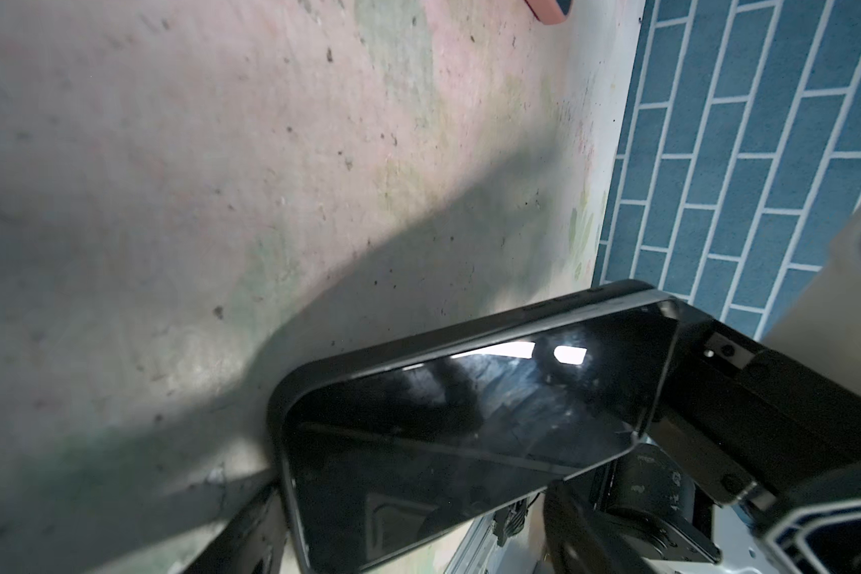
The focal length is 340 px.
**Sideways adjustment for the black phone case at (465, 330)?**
right 0.017 metres

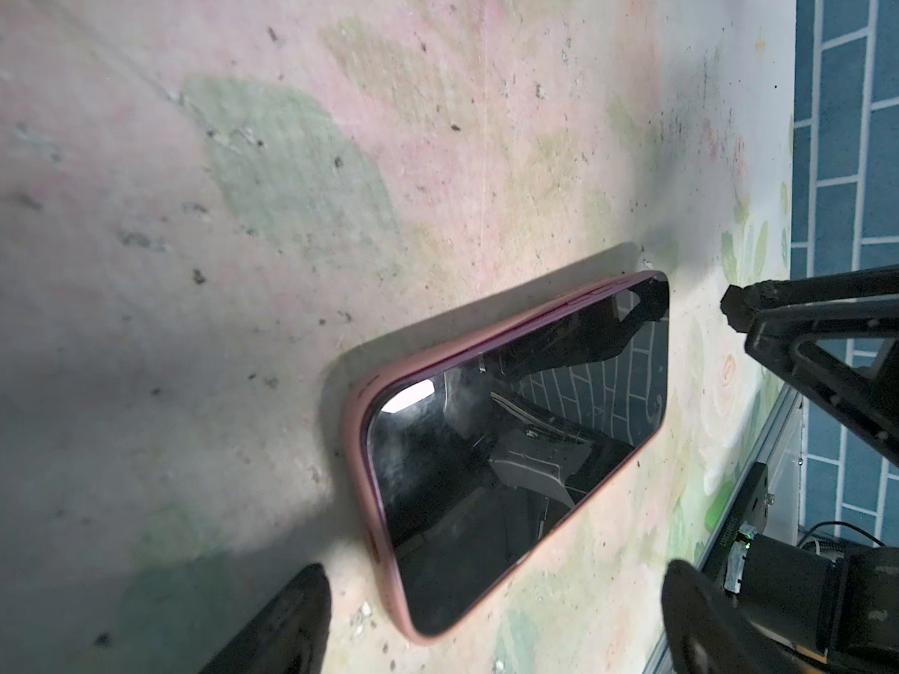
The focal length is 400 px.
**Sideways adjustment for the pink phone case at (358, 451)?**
left 0.031 metres

